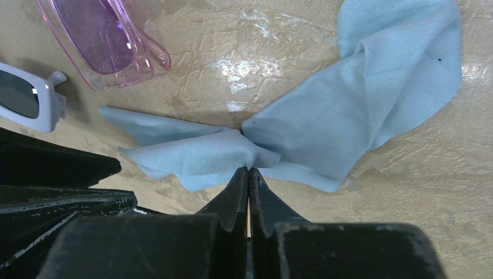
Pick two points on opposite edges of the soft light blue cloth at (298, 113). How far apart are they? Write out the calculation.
Physical span ≈ 21.6 cm
Edges: (153, 177), (460, 42)
Apparent span = √((460 - 153)² + (177 - 42)²) = 335 px
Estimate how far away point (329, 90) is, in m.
0.120
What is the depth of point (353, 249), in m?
0.031
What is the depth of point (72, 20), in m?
0.133
